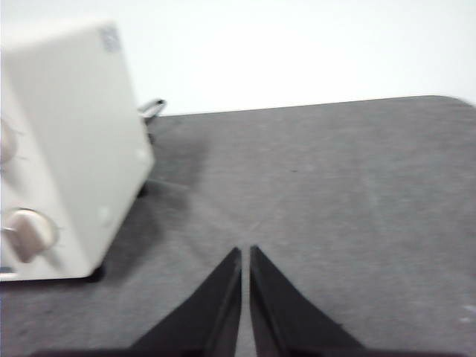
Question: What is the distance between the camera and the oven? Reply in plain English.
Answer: The depth is 23.8 cm.

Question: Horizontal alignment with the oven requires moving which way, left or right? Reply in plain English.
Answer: Left.

